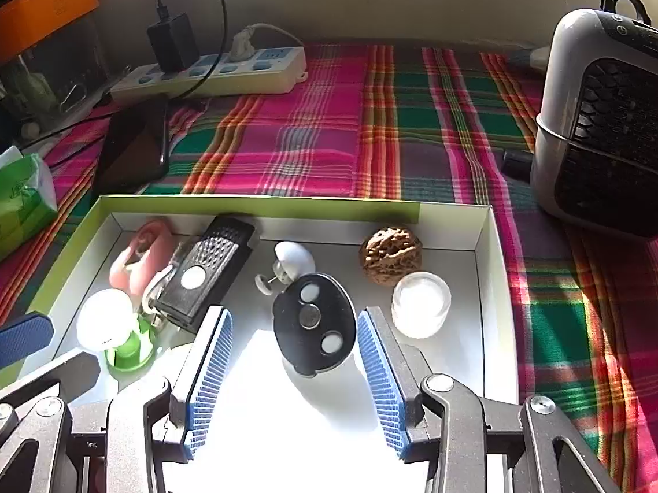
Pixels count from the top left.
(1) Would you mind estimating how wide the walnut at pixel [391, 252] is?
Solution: 1.2 in.
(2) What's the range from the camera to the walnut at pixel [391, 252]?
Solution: 6.4 in.
